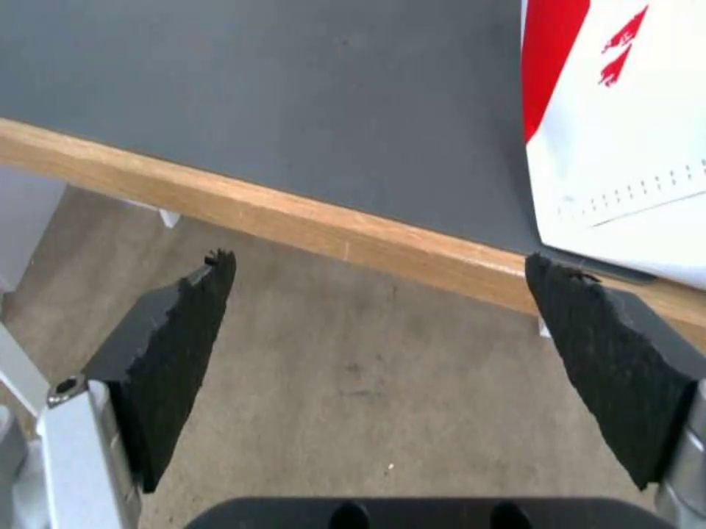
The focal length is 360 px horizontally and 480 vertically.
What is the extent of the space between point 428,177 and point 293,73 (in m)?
0.139

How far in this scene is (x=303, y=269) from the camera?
1.164 meters

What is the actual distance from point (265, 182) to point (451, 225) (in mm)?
115

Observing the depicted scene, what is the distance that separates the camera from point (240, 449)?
85.4 centimetres

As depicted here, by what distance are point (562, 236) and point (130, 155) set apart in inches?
10.44

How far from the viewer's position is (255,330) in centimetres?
102.9

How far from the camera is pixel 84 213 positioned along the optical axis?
120.0cm

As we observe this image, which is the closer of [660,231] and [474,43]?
[660,231]

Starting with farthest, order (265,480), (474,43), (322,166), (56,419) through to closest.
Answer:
1. (265,480)
2. (474,43)
3. (322,166)
4. (56,419)

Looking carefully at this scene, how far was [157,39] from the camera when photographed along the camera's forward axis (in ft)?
1.049

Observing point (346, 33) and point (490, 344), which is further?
point (490, 344)

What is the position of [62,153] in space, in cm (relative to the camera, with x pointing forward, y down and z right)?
(23.7, -5.8, -19.5)

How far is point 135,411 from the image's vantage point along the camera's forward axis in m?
0.073

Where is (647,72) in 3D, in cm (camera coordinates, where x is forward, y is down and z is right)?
(14.3, -5.9, 11.7)

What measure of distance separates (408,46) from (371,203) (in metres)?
0.168

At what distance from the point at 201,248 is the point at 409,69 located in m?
1.025

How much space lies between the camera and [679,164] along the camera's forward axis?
154 millimetres

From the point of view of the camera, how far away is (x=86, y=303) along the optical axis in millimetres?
1032

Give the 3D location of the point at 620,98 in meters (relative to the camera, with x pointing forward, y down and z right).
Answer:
(0.151, -0.054, 0.113)

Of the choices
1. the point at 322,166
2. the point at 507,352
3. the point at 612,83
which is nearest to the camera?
the point at 612,83

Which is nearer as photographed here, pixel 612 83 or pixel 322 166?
pixel 612 83

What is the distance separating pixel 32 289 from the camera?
1047mm

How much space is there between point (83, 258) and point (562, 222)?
1.327 m
